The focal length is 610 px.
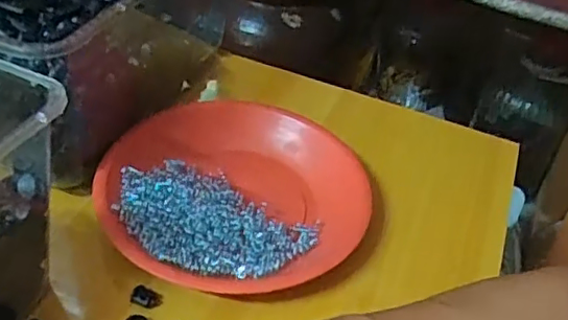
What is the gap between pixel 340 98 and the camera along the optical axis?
59.7 centimetres

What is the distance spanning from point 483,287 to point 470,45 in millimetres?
968

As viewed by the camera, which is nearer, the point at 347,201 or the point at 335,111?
the point at 347,201

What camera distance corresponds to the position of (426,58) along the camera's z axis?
1335mm

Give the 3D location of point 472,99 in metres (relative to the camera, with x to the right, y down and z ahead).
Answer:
(0.439, -0.140, 1.413)

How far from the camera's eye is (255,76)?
611mm

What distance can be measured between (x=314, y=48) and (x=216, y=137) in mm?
883

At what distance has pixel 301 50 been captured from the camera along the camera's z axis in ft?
4.388

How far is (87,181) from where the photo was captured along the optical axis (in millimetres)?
454

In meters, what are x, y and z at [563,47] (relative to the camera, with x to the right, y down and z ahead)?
(0.561, -0.226, 1.219)

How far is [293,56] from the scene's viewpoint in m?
1.379

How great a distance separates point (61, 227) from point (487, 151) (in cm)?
38.3

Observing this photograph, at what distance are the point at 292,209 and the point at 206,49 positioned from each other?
219mm

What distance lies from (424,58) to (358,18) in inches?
7.74

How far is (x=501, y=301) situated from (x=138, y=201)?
245 mm

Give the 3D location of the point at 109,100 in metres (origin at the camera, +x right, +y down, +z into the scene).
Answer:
(-0.129, -0.043, 0.447)

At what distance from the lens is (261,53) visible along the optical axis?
1242 mm

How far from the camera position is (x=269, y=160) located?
0.505 meters

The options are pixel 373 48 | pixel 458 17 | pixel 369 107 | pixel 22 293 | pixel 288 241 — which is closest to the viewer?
pixel 22 293

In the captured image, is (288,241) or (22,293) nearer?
(22,293)

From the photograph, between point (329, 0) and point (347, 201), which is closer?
point (347, 201)

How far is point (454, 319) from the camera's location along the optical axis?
323mm

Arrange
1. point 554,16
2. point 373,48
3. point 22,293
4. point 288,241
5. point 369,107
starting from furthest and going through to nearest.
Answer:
point 373,48
point 554,16
point 369,107
point 288,241
point 22,293
